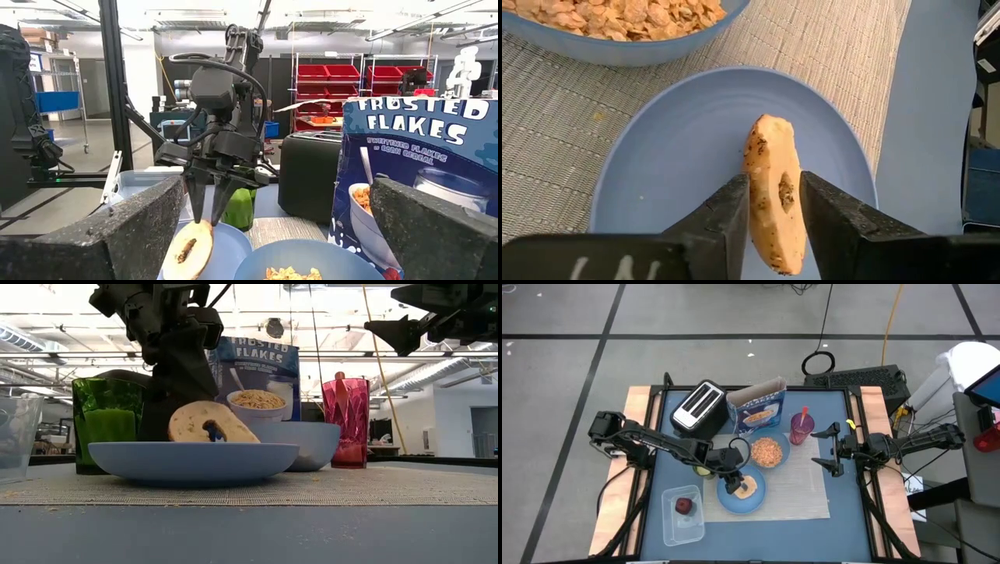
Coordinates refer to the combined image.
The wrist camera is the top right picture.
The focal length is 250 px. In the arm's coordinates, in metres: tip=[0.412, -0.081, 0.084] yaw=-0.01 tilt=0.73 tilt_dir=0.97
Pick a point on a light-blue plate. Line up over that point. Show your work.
Light-blue plate: at (673, 148)
Going straight down, the gripper lands at: (769, 187)
Offset right in the picture ≈ -0.033 m
Offset up in the picture ≈ 0.028 m
Picture right, in the arm's axes = (cos(yaw), sin(yaw)) = (cos(-0.01), sin(-0.01)) = (1.000, -0.010)
Picture up, in the arm's axes = (-sin(yaw), cos(yaw)) = (0.010, 1.000)
Move = offset right · picture right + offset up · picture up = -0.033 · (1.000, -0.010) + 0.028 · (0.010, 1.000) = (-0.033, 0.028) m
Target = tip + move = (0.412, -0.081) + (-0.033, 0.028) = (0.379, -0.053) m
Length of the move = √((-0.033)² + 0.028²) = 0.043 m
Lined up already (within 0.02 m)? 0.043 ≥ 0.02, so no
